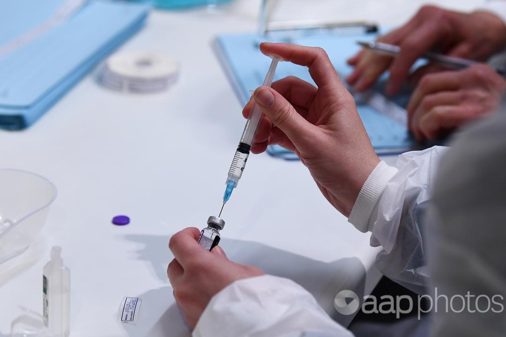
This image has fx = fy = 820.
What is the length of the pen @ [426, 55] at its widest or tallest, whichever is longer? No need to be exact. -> 16 centimeters.
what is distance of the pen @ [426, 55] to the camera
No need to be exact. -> 91 centimeters.
